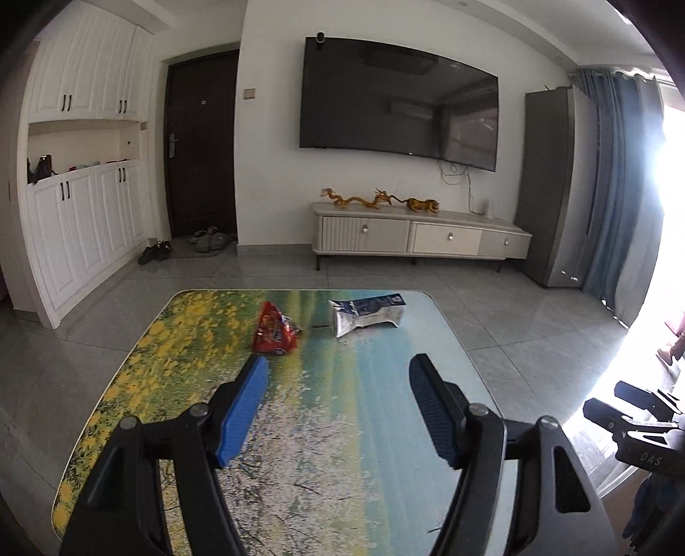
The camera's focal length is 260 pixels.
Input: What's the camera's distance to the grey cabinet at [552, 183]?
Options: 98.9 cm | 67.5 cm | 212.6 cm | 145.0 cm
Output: 145.0 cm
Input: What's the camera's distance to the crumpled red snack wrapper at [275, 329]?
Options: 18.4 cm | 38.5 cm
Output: 38.5 cm
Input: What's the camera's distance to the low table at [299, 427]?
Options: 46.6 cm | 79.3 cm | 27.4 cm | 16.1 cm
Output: 27.4 cm
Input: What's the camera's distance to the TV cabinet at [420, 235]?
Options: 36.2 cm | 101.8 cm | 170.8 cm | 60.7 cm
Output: 170.8 cm
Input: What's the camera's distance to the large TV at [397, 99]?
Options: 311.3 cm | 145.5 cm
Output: 145.5 cm
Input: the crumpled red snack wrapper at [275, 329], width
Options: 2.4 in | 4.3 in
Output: 2.4 in
